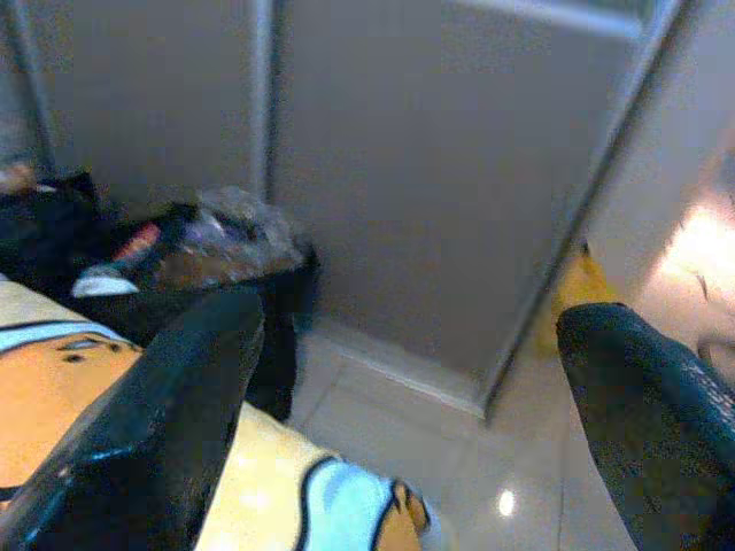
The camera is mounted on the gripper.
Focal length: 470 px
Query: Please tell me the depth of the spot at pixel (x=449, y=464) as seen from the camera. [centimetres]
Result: 94.7 centimetres
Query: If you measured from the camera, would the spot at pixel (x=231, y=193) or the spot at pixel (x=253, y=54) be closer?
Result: the spot at pixel (x=253, y=54)
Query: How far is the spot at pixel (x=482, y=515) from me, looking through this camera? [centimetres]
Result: 87.3 centimetres
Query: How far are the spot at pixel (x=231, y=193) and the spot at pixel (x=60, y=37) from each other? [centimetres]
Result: 46.6 centimetres
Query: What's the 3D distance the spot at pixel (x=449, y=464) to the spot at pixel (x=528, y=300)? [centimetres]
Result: 36.8 centimetres
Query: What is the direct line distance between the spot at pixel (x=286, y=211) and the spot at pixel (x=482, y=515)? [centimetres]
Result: 71.9 centimetres
